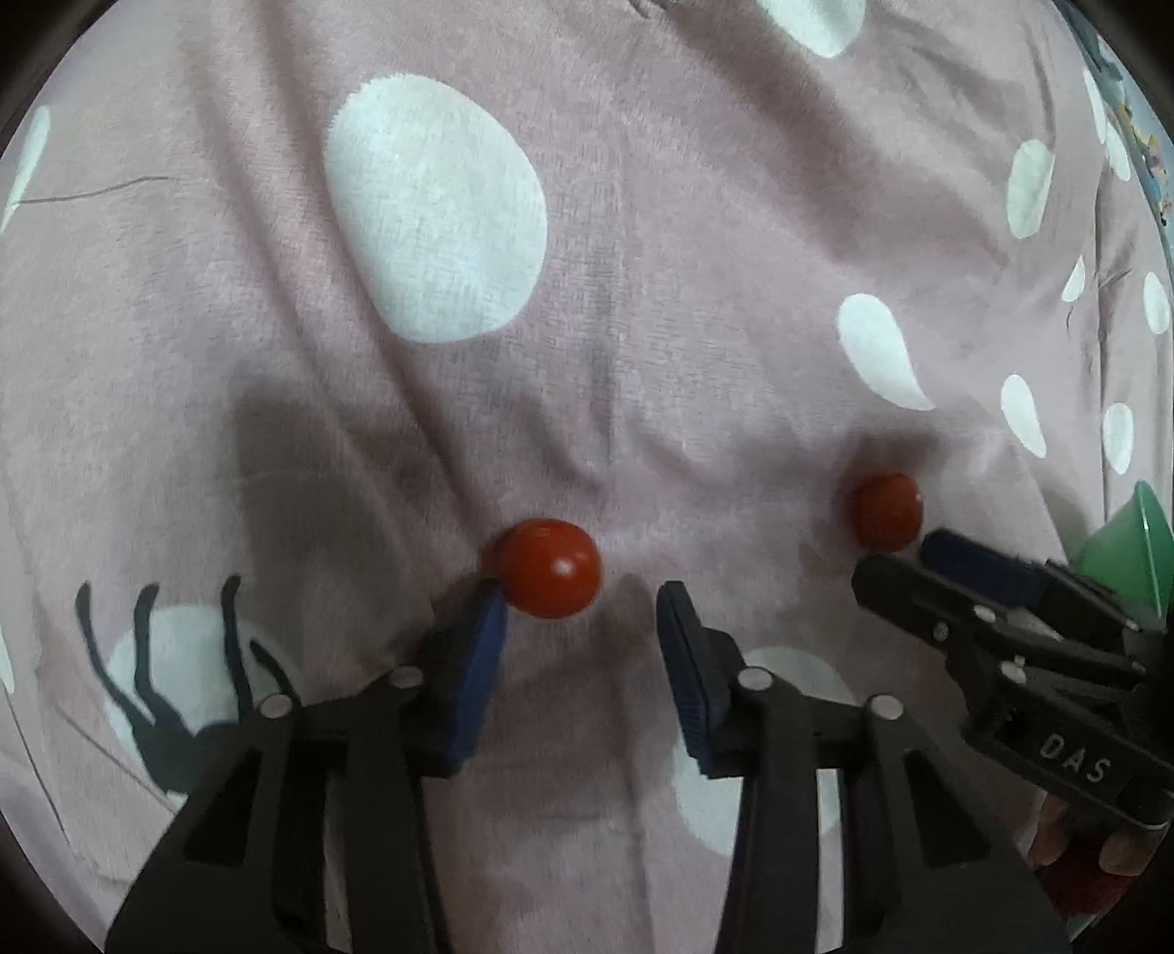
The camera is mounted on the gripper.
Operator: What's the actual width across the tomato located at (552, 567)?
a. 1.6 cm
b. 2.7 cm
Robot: b
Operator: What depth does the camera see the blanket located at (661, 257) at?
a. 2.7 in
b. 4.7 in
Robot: b
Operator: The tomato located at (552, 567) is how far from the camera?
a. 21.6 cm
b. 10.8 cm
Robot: b
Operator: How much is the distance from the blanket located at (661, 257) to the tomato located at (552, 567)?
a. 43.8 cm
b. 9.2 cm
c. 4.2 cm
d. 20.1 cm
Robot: b
